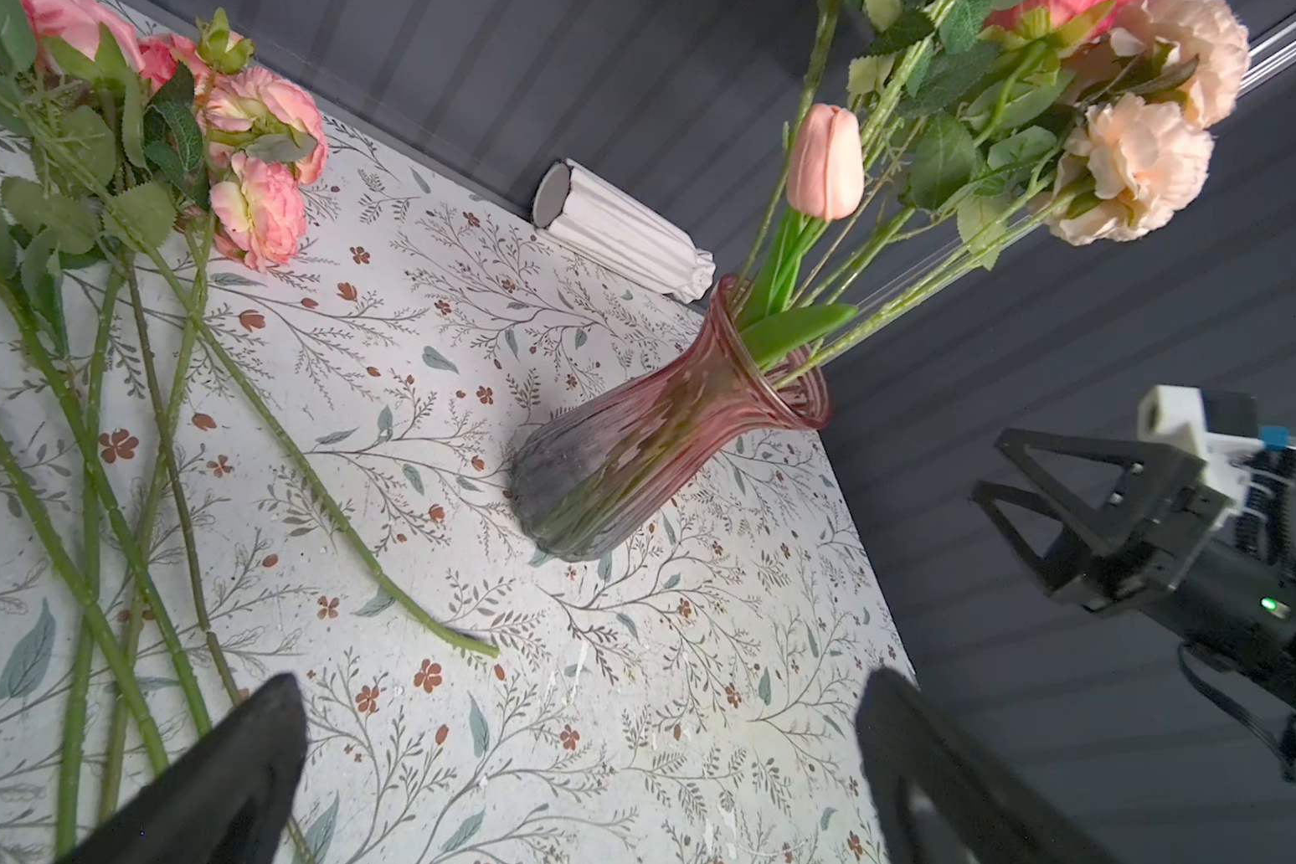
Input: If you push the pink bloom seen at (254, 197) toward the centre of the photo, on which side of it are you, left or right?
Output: left
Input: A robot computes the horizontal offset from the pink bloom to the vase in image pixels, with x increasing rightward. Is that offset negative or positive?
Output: positive
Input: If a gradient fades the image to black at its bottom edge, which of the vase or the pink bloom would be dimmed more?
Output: the vase
